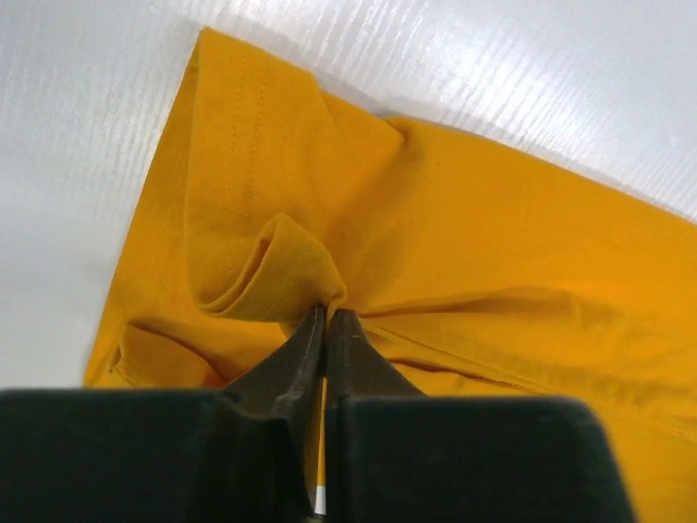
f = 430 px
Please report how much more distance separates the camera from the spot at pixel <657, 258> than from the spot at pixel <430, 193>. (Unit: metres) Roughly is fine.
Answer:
0.03 meters
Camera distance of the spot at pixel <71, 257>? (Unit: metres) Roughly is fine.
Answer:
0.18 meters
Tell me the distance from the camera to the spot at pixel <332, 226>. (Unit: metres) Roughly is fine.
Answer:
0.18 meters
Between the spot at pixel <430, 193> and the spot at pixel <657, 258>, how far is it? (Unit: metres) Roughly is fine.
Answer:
0.12 meters
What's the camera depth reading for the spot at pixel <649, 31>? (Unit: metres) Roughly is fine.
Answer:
0.16 meters
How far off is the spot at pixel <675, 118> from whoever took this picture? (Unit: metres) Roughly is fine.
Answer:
0.18 meters
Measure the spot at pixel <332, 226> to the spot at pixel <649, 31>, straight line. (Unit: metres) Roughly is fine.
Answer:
0.14 meters
